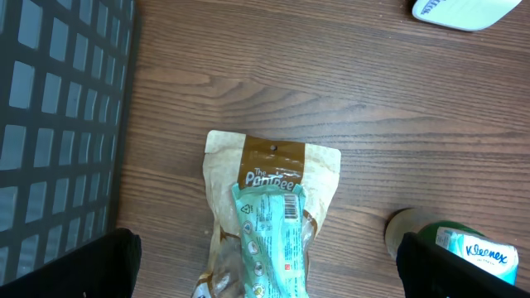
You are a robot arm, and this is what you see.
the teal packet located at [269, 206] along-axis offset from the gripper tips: 0.14 m
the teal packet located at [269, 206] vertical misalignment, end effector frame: 0.09 m down
